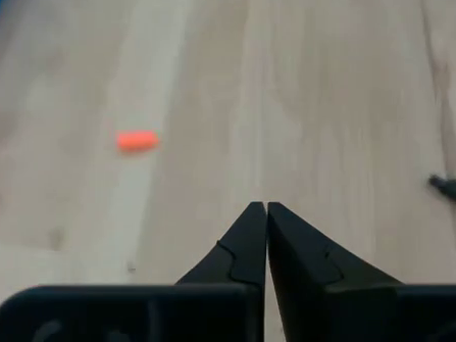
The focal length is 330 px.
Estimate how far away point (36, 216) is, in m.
0.207
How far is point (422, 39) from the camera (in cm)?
25.1
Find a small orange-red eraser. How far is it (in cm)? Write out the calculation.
Pixel: (135, 141)
Opposite edges: (117, 141), (158, 141)
Size in the image = 158 - 117 = 41 px
Physical size ≈ 2.7 cm
Distance = focal length · physical size / size in the image = 330 · 2.7 / 41 = 21.7 cm
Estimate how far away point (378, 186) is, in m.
0.207
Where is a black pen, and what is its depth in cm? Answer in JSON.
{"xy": [454, 189], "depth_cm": 19.6}
